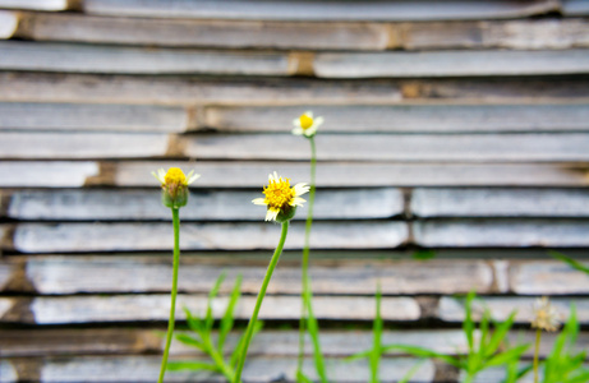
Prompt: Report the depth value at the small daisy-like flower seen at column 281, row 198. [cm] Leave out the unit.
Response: 13.9

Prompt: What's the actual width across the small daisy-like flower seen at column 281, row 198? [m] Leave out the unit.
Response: 0.013

